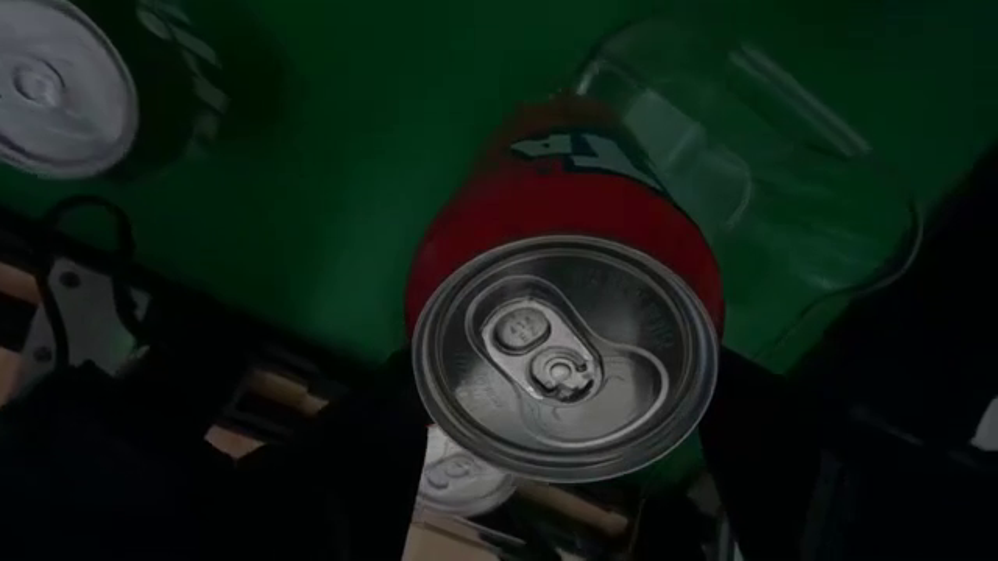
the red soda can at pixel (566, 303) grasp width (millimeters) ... 59
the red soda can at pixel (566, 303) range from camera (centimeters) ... 9
